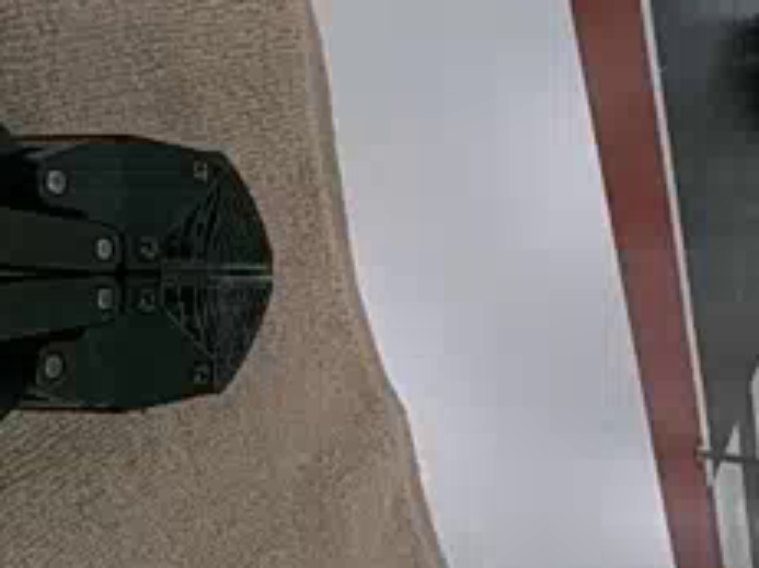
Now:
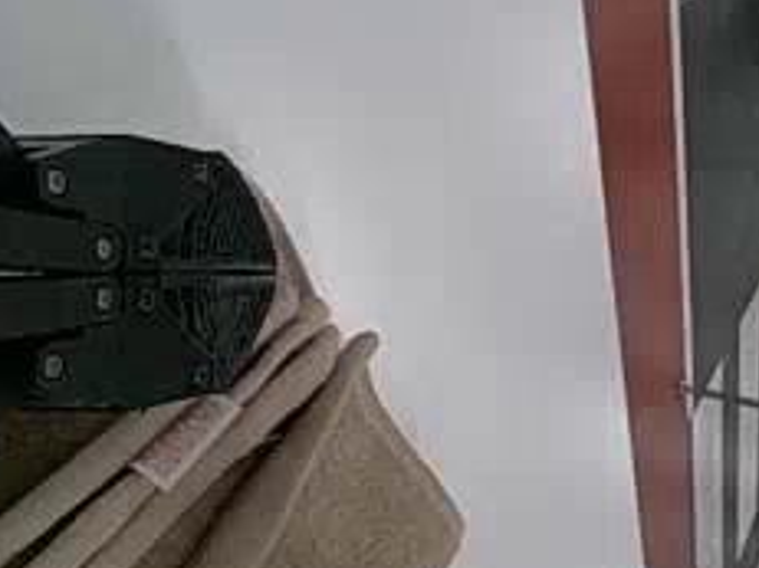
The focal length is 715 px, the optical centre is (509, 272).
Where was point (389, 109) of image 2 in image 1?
[398, 175]
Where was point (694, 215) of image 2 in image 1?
[695, 277]
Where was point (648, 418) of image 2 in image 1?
[672, 484]
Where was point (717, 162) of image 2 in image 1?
[712, 223]
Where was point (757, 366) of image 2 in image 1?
out of view
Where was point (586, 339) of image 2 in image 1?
[611, 405]
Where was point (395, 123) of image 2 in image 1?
[406, 188]
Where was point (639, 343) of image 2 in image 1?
[652, 410]
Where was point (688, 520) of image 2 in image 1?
out of view
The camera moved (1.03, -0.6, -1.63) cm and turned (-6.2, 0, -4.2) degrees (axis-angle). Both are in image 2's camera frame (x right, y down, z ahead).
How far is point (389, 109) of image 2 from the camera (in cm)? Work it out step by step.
Same point in image 1: (398, 175)
Lens distortion: small
Corrected for the turn = (398, 175) rotated by (6.2, 0, 4.2) degrees = (406, 87)
Disparity in y = 87 - 109 = -22 px
Pixels from centre = 87 - 272 = -185 px
Depth = (focal length * move down - pixels from centre * move ahead) / disparity = (715 * (-0.6) - (-185) * (-1.63)) / (-22) = (-429 - 301.55) / (-22) = -730.55 / (-22) = 33.2 cm
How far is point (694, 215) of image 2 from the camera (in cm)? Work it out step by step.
Same point in image 1: (695, 277)
Lens distortion: small
Corrected for the turn = (695, 277) rotated by (6.2, 0, 4.2) degrees = (698, 213)
Disparity in x = 698 - 694 = 4 px, too small to triangulate
Estimated depth ~ 348.0 cm
